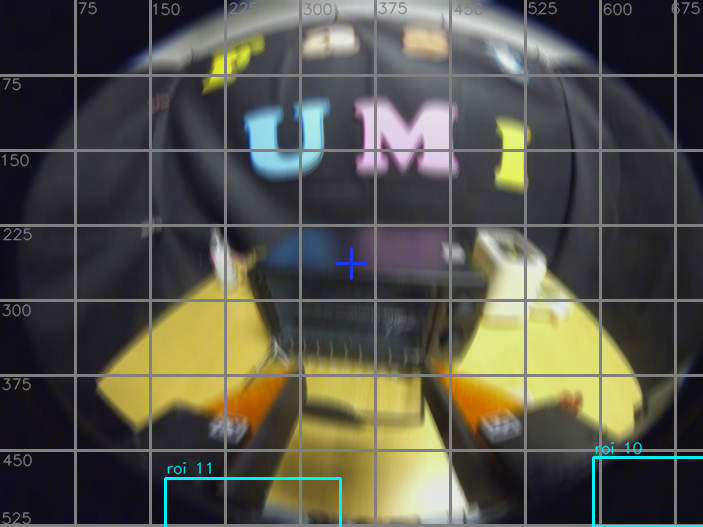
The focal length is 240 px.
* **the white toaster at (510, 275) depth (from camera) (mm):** 381
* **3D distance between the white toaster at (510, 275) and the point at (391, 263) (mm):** 255
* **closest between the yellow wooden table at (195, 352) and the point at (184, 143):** yellow wooden table at (195, 352)
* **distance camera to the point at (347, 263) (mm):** 323
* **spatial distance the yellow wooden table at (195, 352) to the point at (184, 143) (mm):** 916
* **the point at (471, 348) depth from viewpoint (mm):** 369
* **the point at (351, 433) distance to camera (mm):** 236
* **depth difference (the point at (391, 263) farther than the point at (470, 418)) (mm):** 244
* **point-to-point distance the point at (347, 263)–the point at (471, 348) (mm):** 287
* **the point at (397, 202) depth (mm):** 804
